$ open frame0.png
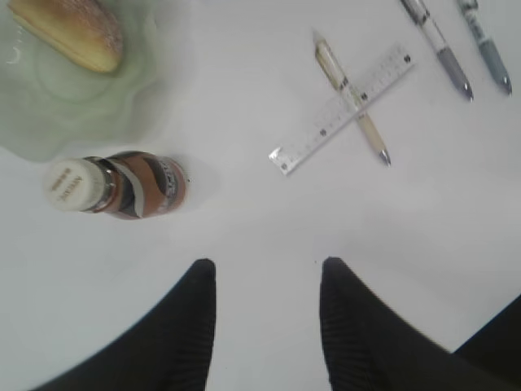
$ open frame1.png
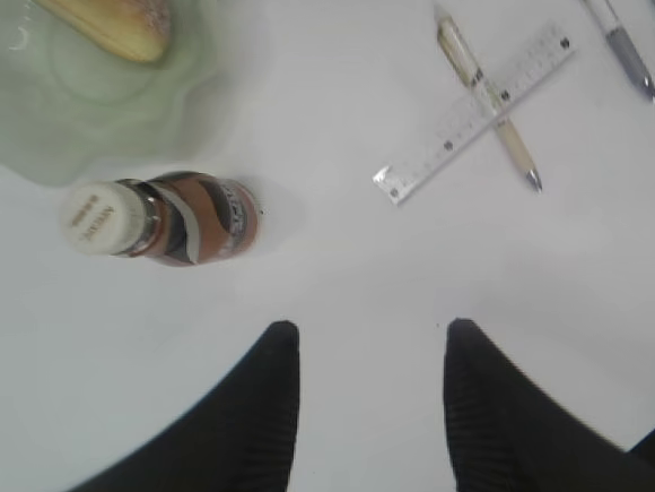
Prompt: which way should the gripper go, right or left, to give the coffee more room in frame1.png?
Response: right

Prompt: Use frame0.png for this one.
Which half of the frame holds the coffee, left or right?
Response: left

